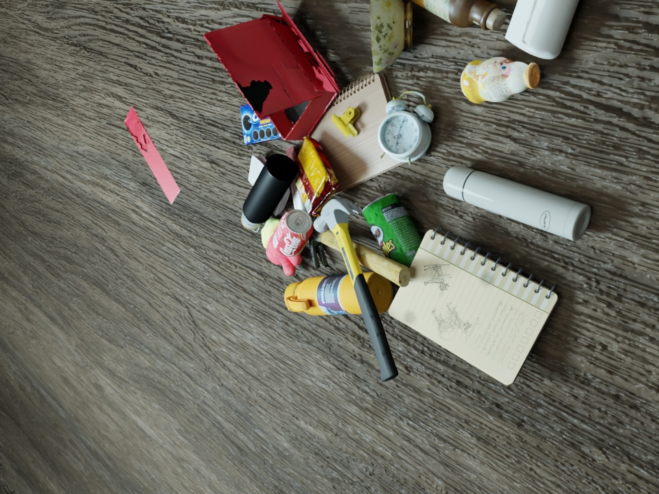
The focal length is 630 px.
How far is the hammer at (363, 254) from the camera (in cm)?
111.2
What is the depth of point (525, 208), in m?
0.899
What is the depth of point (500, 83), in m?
0.870
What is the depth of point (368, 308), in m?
1.032
